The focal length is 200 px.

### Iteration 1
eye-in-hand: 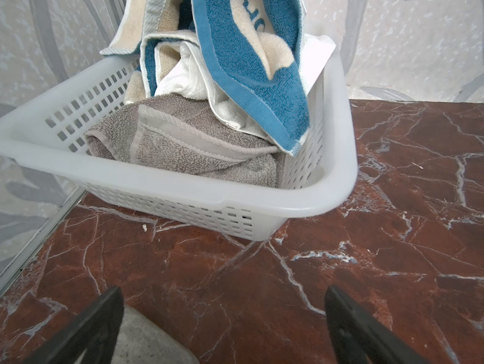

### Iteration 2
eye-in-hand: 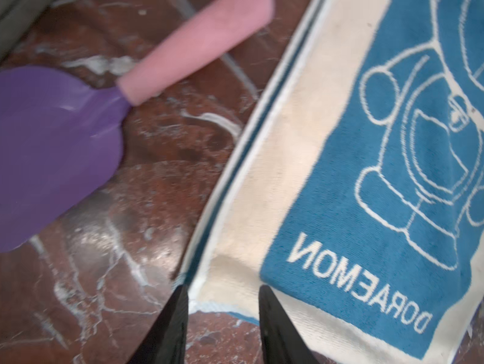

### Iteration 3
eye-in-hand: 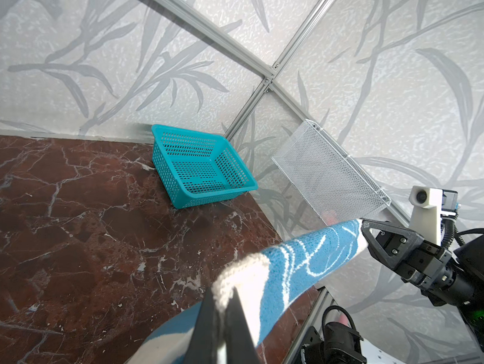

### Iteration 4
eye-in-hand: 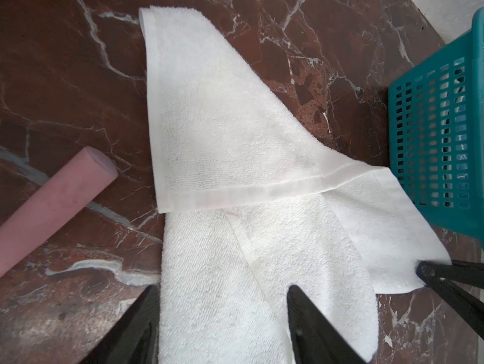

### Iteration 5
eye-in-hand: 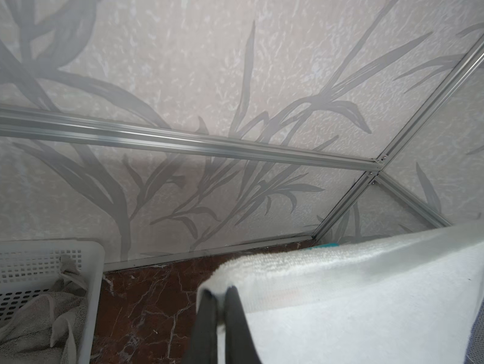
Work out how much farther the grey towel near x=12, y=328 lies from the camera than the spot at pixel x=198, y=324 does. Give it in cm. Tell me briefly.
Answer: Something like 25.3 centimeters.
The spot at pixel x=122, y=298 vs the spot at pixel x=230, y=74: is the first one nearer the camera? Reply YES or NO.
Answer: NO
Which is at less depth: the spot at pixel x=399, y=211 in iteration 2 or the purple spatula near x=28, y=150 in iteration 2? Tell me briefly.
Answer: the purple spatula near x=28, y=150 in iteration 2
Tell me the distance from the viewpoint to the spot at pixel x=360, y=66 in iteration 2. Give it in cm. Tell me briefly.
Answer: Around 18.3 centimeters.
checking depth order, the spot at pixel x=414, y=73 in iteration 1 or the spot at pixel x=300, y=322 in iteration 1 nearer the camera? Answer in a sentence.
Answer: Pretty sure it's the spot at pixel x=300, y=322 in iteration 1.
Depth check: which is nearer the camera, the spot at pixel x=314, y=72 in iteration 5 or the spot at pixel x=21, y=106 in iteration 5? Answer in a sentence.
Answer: That's the spot at pixel x=21, y=106 in iteration 5.
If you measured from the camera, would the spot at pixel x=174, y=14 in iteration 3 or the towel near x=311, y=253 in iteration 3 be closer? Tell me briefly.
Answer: The towel near x=311, y=253 in iteration 3.
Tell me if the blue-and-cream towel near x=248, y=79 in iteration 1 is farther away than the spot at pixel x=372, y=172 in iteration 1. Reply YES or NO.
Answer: NO
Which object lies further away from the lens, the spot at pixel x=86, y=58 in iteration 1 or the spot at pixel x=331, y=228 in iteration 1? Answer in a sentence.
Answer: I'd go with the spot at pixel x=86, y=58 in iteration 1.
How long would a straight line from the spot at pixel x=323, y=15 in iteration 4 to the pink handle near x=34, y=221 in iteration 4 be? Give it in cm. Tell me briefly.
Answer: Roughly 36.1 centimeters in a straight line.
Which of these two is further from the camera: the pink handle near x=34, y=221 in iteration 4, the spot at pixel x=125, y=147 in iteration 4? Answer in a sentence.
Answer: That would be the spot at pixel x=125, y=147 in iteration 4.
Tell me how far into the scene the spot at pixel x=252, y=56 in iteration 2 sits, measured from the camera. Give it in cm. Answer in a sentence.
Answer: It's roughly 15.4 centimeters from the lens.
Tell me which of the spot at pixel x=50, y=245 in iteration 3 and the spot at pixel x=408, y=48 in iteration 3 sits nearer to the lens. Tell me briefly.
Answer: Should be the spot at pixel x=50, y=245 in iteration 3.
